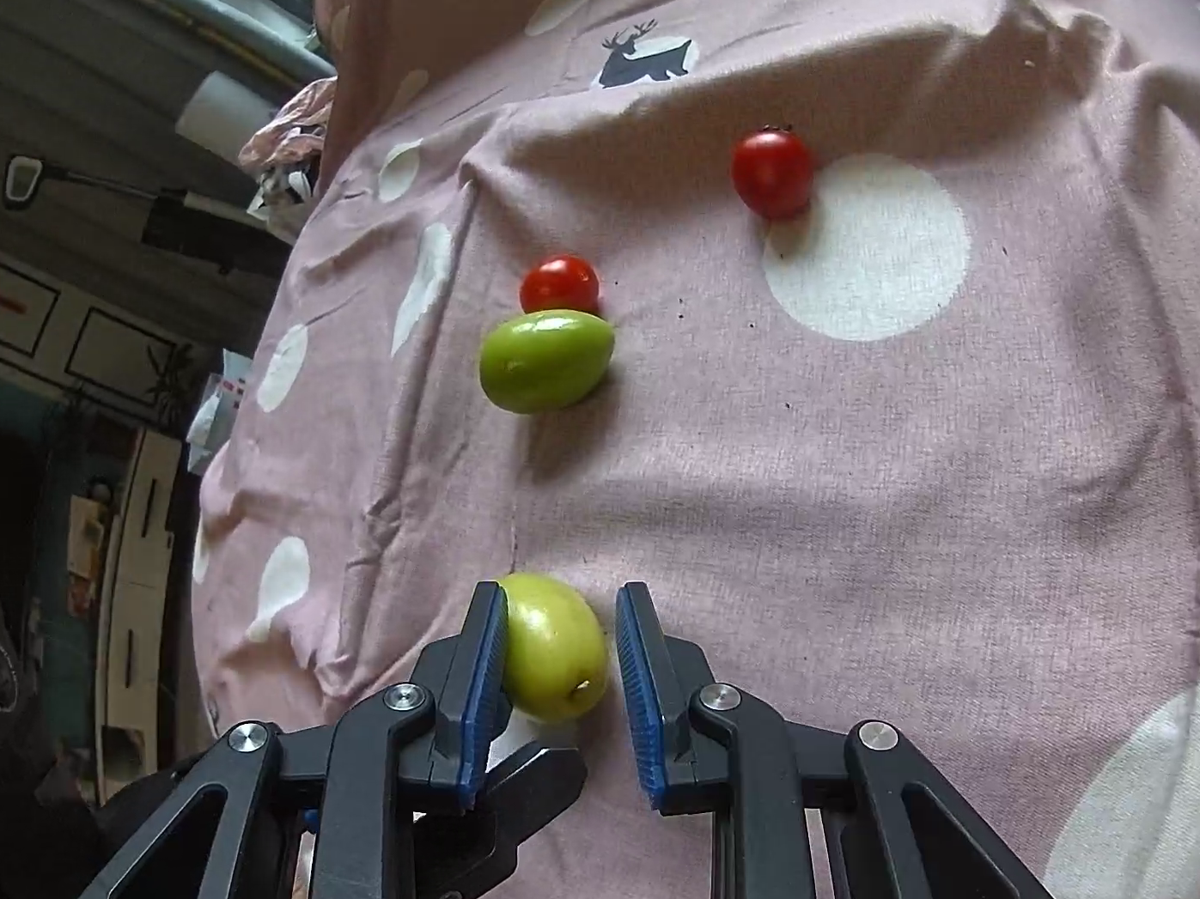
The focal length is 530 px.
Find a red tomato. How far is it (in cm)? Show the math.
Pixel: (558, 283)
Edge pixels: (521, 282), (599, 285)
Size in the image = sqrt((599 - 521)**2 + (285 - 282)**2) = 78 px
Actual size ~ 2.7 cm
Distance = focal length * actual size / size in the image = 530 * 2.7 / 78 = 18.3 cm
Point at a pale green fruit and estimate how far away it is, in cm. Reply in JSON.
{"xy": [556, 650], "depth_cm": 11.6}
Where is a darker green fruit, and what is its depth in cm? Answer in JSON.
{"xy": [546, 360], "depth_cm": 15.8}
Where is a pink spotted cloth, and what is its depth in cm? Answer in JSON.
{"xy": [868, 474], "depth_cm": 11.4}
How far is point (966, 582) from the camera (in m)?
0.091
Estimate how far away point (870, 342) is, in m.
0.122
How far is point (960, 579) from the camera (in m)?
0.092
